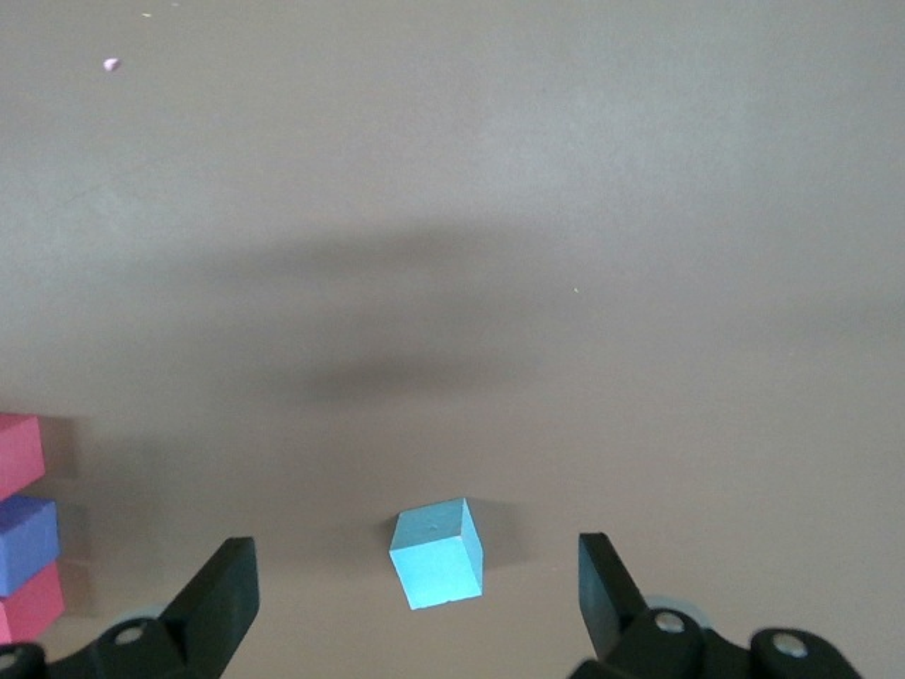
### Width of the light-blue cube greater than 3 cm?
yes

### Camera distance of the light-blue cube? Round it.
approximately 44 cm

